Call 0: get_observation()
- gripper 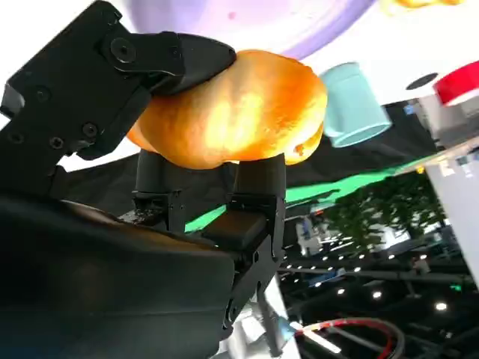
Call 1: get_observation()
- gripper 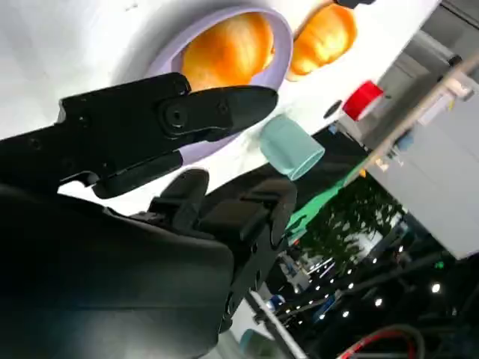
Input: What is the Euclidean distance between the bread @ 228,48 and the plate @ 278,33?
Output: 86 millimetres
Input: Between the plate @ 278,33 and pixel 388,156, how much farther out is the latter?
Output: 2069 millimetres
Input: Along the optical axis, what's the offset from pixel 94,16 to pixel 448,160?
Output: 1932 millimetres
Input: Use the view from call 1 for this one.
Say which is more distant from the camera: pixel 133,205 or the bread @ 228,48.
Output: pixel 133,205
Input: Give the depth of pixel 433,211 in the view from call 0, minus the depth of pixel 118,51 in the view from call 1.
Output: 3389 millimetres
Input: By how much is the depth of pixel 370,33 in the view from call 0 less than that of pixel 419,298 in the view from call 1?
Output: 4222 millimetres
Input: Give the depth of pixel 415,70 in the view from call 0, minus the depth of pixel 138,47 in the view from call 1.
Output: 270 millimetres
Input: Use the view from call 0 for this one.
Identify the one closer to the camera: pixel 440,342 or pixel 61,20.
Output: pixel 61,20
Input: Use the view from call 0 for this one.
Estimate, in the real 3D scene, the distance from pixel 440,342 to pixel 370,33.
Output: 4714 millimetres
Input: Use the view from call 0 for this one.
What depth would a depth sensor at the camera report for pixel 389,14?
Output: 298 millimetres
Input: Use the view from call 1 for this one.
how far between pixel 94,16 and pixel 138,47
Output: 41 millimetres
